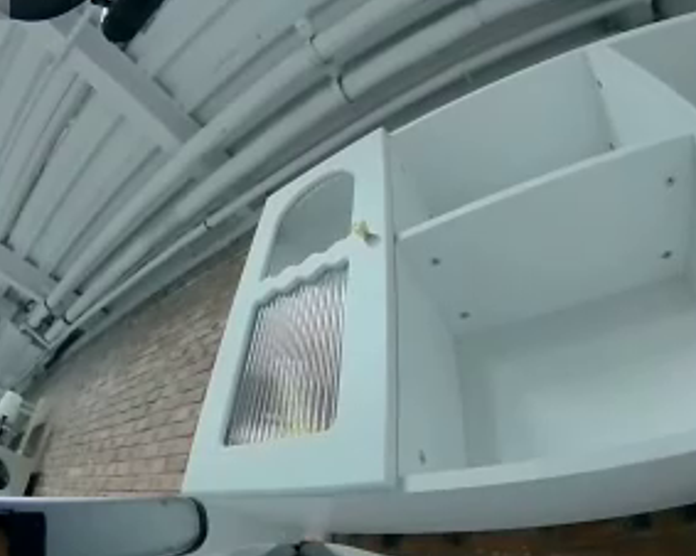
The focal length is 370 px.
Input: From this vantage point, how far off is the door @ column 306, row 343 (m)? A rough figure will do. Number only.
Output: 0.46
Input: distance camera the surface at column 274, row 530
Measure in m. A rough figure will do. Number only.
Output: 0.48
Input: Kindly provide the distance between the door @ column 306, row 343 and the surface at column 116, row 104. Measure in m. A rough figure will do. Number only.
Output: 1.60
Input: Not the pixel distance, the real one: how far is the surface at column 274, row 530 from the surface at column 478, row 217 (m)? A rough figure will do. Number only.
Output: 0.54
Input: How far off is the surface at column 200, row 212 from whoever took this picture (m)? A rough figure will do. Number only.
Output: 1.65
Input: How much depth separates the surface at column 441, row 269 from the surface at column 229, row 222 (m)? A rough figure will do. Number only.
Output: 1.17
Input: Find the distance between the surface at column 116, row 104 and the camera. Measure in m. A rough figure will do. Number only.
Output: 1.43
